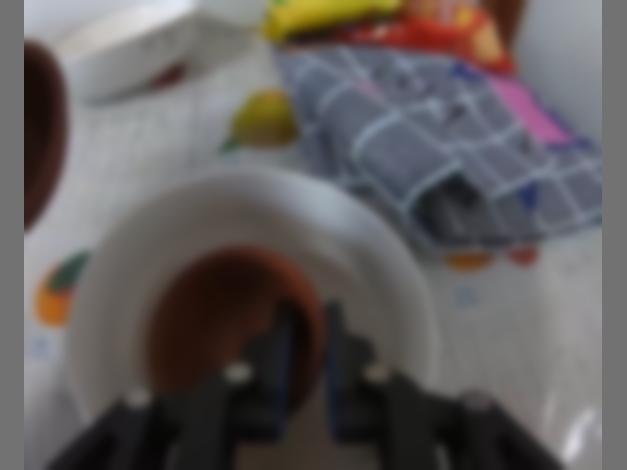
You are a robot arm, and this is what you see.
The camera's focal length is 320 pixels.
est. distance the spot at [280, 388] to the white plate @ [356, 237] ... 6.4cm
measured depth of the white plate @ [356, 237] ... 12.0cm
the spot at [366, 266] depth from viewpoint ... 12.0cm
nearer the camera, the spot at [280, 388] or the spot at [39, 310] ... the spot at [280, 388]
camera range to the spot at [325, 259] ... 13.1cm
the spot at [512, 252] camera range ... 18.2cm
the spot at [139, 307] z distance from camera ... 10.9cm
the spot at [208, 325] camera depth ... 12.6cm
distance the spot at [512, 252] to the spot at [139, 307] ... 20.9cm
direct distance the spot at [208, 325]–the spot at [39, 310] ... 11.8cm
